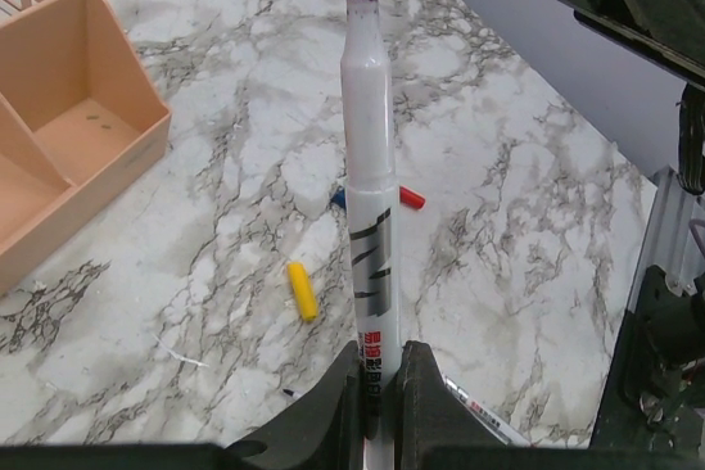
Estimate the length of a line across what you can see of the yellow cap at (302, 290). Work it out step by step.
Real size ≈ 4.3 cm
Edges: (295, 262), (311, 320)
Size in the image = √((311 - 295)² + (320 - 262)²) = 60 px
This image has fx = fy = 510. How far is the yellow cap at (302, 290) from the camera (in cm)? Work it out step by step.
Distance from the camera = focal length · real size / size in the image = 510 · 4.3 / 60 = 36.5 cm
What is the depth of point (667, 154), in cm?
70.5
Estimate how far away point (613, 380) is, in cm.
48.7
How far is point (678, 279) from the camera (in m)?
0.616
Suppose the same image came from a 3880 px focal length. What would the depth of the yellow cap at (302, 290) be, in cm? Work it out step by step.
Distance from the camera = focal length · real size / size in the image = 3880 · 4.3 / 60 = 278.1 cm
